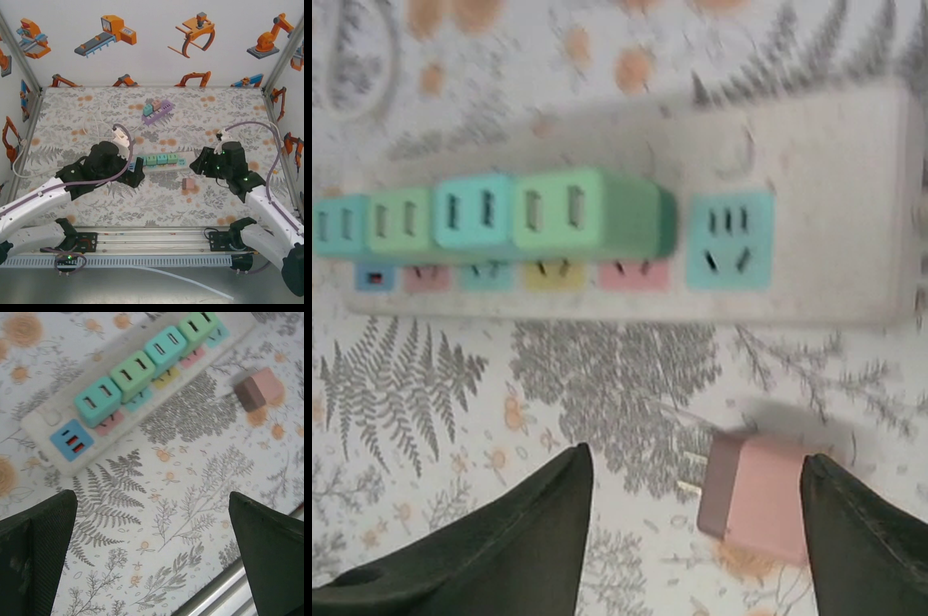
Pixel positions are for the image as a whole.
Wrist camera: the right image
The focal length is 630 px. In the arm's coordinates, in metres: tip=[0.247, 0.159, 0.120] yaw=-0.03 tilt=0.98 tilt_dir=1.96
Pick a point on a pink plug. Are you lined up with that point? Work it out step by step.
Pink plug: pixel (761, 495)
Spot straight below the gripper: (841, 432)
Error right in the picture ≈ -0.021 m
Error up in the picture ≈ -0.023 m
Picture right, in the arm's axes = (cos(yaw), sin(yaw)) = (cos(-0.03), sin(-0.03)) = (1.000, -0.030)
Picture up, in the arm's axes = (-sin(yaw), cos(yaw)) = (0.030, 1.000)
Move = error right * picture right + error up * picture up = -0.021 * (1.000, -0.030) + (-0.023) * (0.030, 1.000) = (-0.022, -0.022) m
Goal = tip + move = (0.247, 0.159) + (-0.022, -0.022) = (0.225, 0.137) m
Length of the move = sqrt((-0.022)^2 + (-0.022)^2) = 0.031 m
Lined up (within 0.02 m)? 0.031 >= 0.02, so no
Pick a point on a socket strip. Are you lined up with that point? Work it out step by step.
Socket strip: pixel (829, 194)
Spot straight below the gripper: (841, 432)
Error right in the picture ≈ 0.006 m
Error up in the picture ≈ 0.081 m
Picture right, in the arm's axes = (cos(yaw), sin(yaw)) = (cos(-0.03), sin(-0.03)) = (1.000, -0.030)
Picture up, in the arm's axes = (-sin(yaw), cos(yaw)) = (0.030, 1.000)
Move = error right * picture right + error up * picture up = 0.006 * (1.000, -0.030) + 0.081 * (0.030, 1.000) = (0.008, 0.081) m
Goal = tip + move = (0.247, 0.159) + (0.008, 0.081) = (0.255, 0.240) m
Length of the move = sqrt(0.008^2 + 0.081^2) = 0.081 m
Lined up (within 0.02 m)? 0.081 >= 0.02, so no
